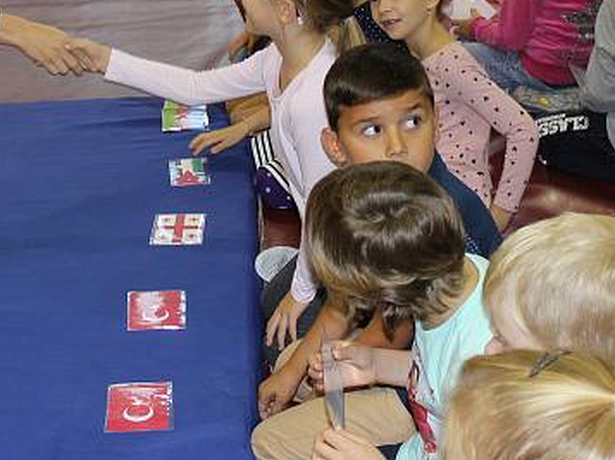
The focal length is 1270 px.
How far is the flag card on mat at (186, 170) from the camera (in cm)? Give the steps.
Edge pixels: (169, 178), (210, 178)
Real size ~ 11.6 cm
Apparent size = 210 - 169 = 41 px
Depth = focal length * real size / apparent size = 1270 * 11.6 / 41 = 359.3 cm
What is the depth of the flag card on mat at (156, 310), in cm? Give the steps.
Edge pixels: (126, 310), (186, 310)
Real size ~ 13.8 cm
Apparent size = 186 - 126 = 60 px
Depth = focal length * real size / apparent size = 1270 * 13.8 / 60 = 292.1 cm
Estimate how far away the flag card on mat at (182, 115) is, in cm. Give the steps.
Edge pixels: (161, 117), (208, 117)
Real size ~ 14.8 cm
Apparent size = 208 - 161 = 47 px
Depth = focal length * real size / apparent size = 1270 * 14.8 / 47 = 399.9 cm
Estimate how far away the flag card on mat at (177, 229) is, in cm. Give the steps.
Edge pixels: (151, 230), (204, 230)
Real size ~ 13.7 cm
Apparent size = 204 - 151 = 53 px
Depth = focal length * real size / apparent size = 1270 * 13.7 / 53 = 328.3 cm
